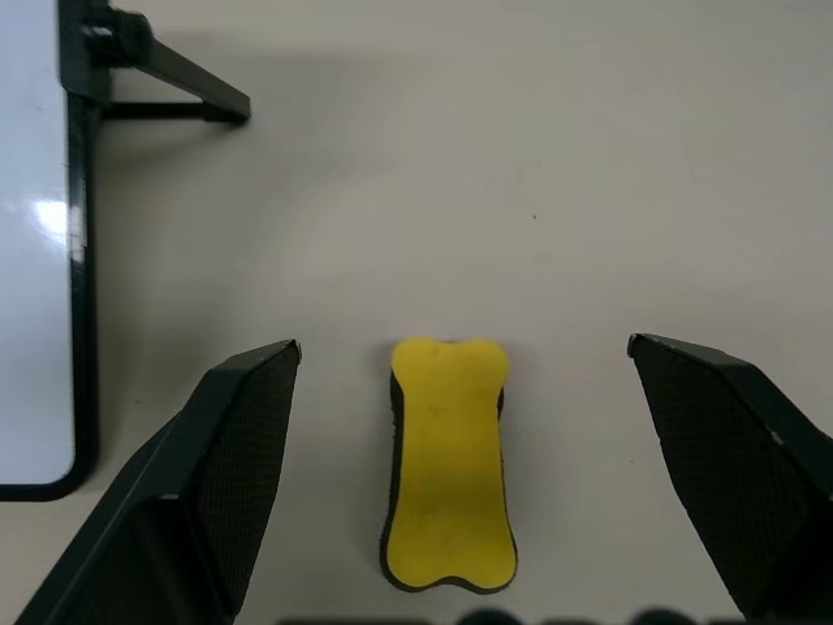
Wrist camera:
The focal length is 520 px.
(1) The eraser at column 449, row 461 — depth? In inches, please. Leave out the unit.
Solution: 5.5
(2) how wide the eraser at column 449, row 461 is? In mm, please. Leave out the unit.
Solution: 30
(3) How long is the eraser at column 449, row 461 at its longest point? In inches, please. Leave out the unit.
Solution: 2.5
